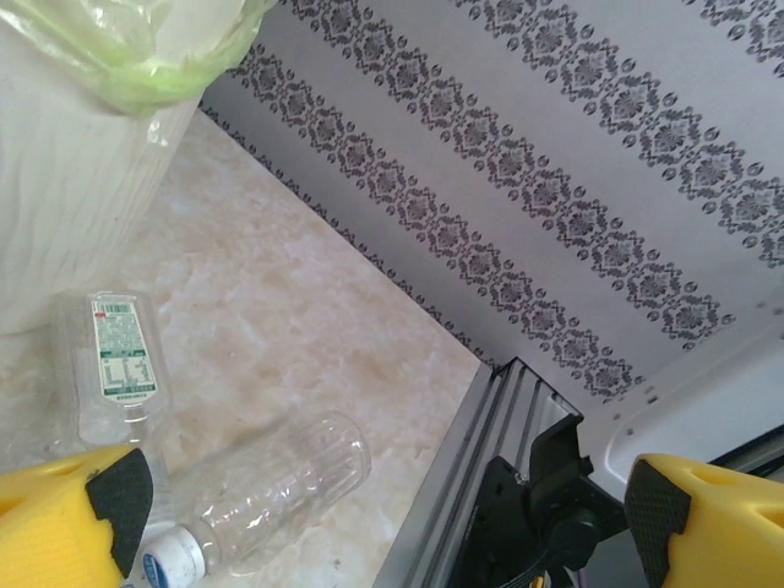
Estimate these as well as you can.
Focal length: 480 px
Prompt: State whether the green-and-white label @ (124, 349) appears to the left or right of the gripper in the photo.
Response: left

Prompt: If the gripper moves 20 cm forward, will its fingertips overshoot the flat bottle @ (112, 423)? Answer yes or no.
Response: Yes

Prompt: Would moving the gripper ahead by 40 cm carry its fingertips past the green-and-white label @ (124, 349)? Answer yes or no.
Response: Yes

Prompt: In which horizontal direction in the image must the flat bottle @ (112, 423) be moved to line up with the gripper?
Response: right

